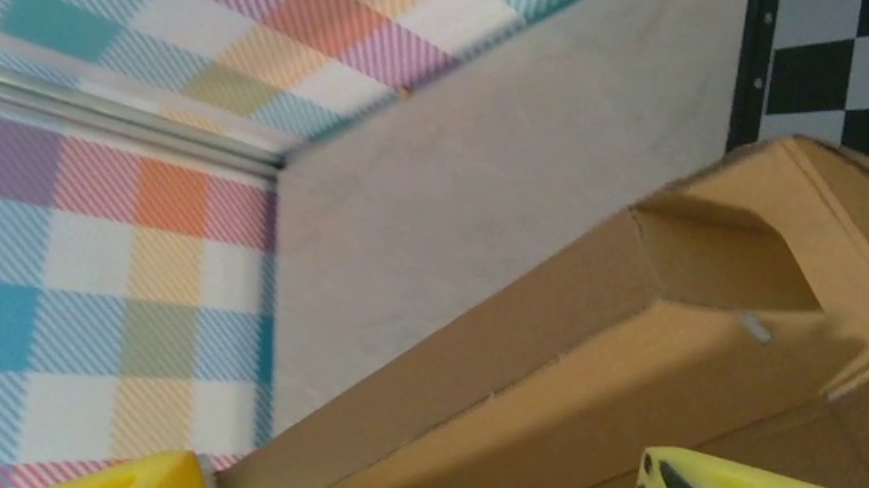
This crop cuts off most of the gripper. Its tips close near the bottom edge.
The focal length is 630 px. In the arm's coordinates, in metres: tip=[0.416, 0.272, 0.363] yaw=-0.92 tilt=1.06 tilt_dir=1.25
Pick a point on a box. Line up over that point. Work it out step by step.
Box: pixel (652, 307)
Spot straight below the gripper: (823, 469)
Offset right in the picture ≈ 0.006 m, after correcting for the viewing angle (in raw pixels, the point is left of the landing spot)
Offset up in the picture ≈ 0.037 m
Picture right, in the arm's axes = (cos(yaw), sin(yaw)) = (cos(-0.92), sin(-0.92)) = (0.606, -0.796)
Picture up, in the arm's axes = (-sin(yaw), cos(yaw)) = (0.796, 0.606)
Move = offset right × picture right + offset up × picture up = 0.006 × (0.606, -0.796) + 0.037 × (0.796, 0.606) = (0.033, 0.018) m
New position = tip + move = (0.416, 0.272) + (0.033, 0.018) = (0.449, 0.290) m
Length of the move = √(0.033² + 0.018²) = 0.038 m
Already lined up (within 0.02 m)? 0.038 ≥ 0.02, so no
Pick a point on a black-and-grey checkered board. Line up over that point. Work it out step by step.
Black-and-grey checkered board: pixel (836, 48)
Spot straight below the gripper: (823, 469)
Offset right in the picture ≈ 0.028 m
Offset up in the picture ≈ 0.213 m
Picture right, in the arm's axes = (cos(yaw), sin(yaw)) = (cos(-0.92), sin(-0.92)) = (0.606, -0.796)
Picture up, in the arm's axes = (-sin(yaw), cos(yaw)) = (0.796, 0.606)
Move = offset right × picture right + offset up × picture up = 0.028 × (0.606, -0.796) + 0.213 × (0.796, 0.606) = (0.187, 0.107) m
New position = tip + move = (0.416, 0.272) + (0.187, 0.107) = (0.603, 0.379) m
Length of the move = √(0.187² + 0.107²) = 0.215 m
Already lined up (within 0.02 m)? 0.215 ≥ 0.02, so no
